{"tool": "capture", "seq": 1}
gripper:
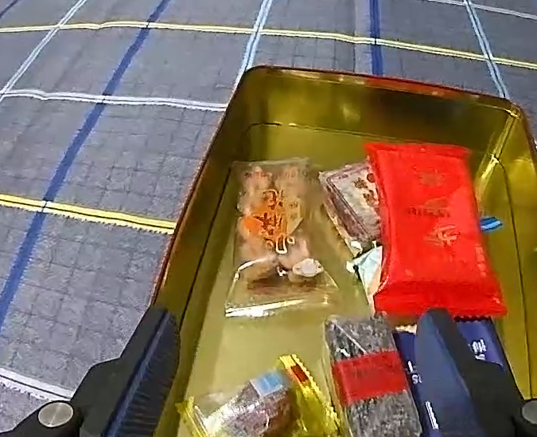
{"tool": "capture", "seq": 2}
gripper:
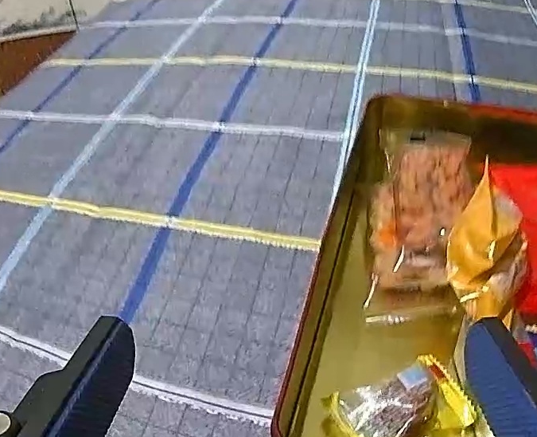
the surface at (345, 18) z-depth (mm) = 526
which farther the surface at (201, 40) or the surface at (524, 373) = surface at (201, 40)
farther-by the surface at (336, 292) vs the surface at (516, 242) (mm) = 70
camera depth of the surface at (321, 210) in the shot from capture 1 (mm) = 275
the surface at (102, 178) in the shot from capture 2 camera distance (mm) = 356
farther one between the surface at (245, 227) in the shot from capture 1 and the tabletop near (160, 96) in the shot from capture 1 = tabletop near (160, 96) in the shot from capture 1
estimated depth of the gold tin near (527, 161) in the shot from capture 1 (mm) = 248
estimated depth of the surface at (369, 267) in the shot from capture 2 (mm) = 269
